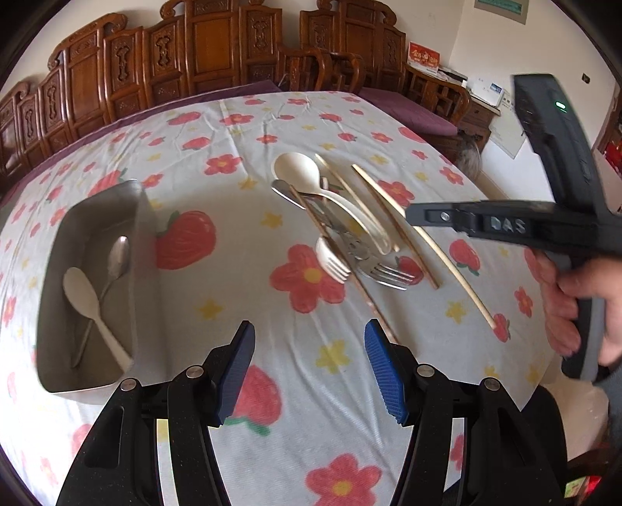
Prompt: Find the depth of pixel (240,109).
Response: About 43 centimeters.

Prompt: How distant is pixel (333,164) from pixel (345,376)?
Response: 28 centimeters

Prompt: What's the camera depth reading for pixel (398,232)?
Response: About 26 centimeters from the camera.

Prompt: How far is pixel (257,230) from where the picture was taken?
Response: Roughly 24 centimeters.

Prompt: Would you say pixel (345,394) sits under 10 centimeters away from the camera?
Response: no

